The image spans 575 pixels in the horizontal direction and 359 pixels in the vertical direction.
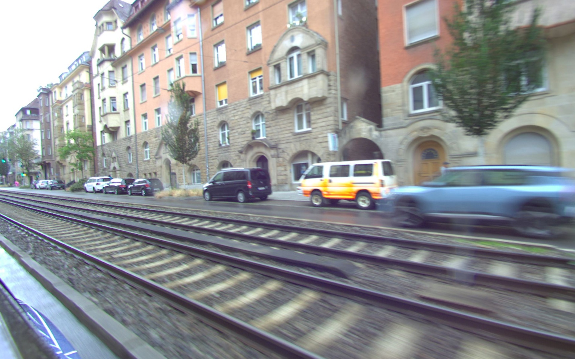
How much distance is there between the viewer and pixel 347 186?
484 inches

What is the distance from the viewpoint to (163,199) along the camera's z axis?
21.8m

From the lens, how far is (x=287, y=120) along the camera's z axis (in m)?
20.3

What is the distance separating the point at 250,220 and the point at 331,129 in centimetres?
987

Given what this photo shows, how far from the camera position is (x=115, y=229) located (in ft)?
28.6

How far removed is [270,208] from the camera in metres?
13.7

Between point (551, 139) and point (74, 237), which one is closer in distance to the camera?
point (74, 237)

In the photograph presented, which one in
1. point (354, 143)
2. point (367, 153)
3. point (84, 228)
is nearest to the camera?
point (84, 228)

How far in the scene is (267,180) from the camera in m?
16.9

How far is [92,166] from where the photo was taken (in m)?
46.0

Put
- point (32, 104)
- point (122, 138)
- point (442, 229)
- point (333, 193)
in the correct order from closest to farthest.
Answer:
point (442, 229)
point (333, 193)
point (122, 138)
point (32, 104)

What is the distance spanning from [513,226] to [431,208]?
165 cm

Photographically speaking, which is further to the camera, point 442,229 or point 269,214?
point 269,214

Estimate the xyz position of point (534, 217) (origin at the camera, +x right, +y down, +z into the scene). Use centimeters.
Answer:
(523, 80, 622)

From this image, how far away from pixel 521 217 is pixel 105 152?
46.2 meters

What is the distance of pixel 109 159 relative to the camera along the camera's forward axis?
39933 mm

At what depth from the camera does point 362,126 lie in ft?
54.9

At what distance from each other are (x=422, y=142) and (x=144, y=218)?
1323 cm

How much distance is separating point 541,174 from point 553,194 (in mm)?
479

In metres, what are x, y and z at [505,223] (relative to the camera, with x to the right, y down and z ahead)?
(4.82, 0.94, 6.48)

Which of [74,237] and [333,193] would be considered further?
[333,193]

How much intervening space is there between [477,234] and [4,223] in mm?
15656

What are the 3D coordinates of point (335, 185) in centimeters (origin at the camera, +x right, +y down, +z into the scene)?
(221, 31, 1266)
